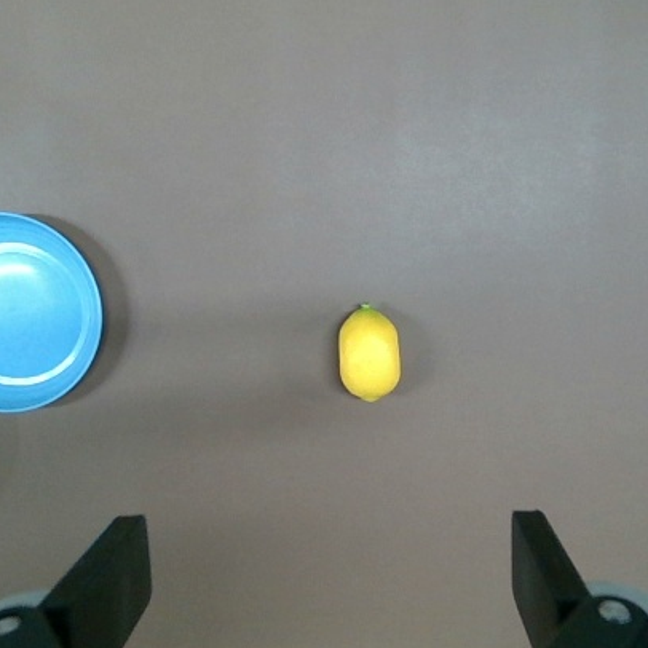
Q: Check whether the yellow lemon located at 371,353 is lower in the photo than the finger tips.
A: no
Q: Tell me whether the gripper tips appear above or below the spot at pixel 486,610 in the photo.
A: above
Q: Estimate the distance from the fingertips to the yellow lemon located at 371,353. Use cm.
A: 39.5
